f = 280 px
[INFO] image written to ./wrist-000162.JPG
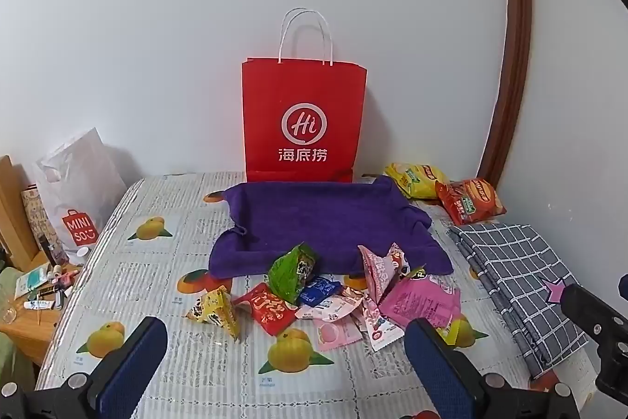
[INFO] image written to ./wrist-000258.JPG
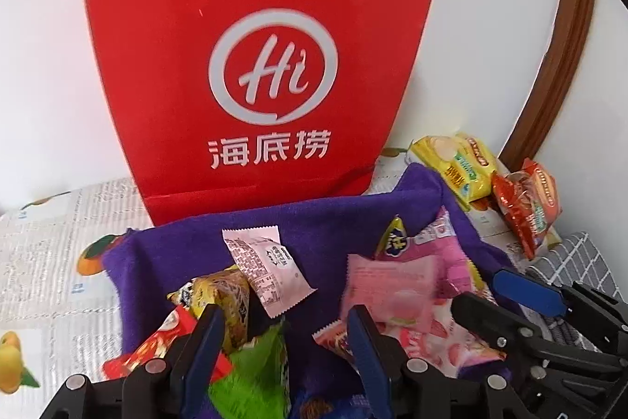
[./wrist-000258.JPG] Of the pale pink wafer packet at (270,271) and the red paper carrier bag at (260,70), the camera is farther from the pale pink wafer packet.
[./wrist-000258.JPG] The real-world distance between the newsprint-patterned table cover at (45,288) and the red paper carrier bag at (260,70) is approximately 27.9 centimeters.
